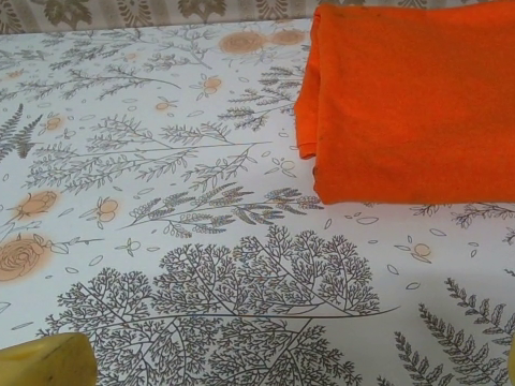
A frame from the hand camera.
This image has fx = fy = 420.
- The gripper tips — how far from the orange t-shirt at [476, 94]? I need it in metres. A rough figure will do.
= 0.22
